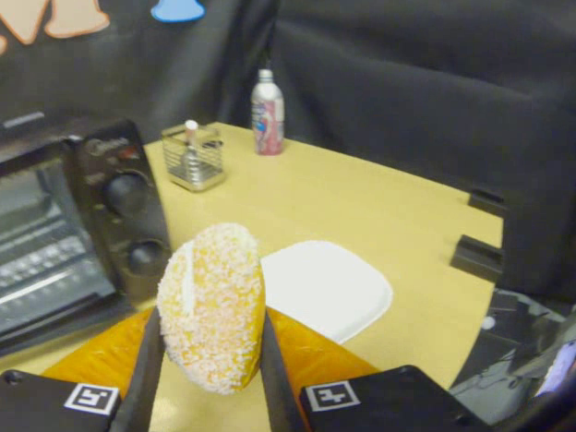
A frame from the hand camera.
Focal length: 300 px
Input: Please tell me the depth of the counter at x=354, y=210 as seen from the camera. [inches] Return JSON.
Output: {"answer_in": 17.6}
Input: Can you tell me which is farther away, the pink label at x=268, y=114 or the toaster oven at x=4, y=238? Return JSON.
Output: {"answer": "pink label"}
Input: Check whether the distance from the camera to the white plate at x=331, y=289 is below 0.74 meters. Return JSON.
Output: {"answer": true}
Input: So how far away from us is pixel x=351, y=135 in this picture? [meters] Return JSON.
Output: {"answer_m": 0.917}
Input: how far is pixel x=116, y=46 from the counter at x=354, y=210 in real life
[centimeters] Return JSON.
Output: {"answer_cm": 64.8}
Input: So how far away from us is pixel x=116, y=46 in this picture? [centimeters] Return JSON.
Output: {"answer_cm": 50.5}
